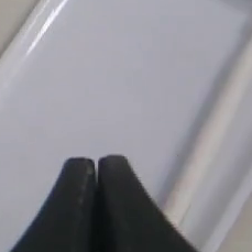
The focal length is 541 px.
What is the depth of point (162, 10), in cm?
37.9
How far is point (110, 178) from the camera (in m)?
0.10
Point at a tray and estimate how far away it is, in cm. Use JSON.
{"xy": [100, 57], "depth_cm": 38.2}
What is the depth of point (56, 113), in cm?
37.9
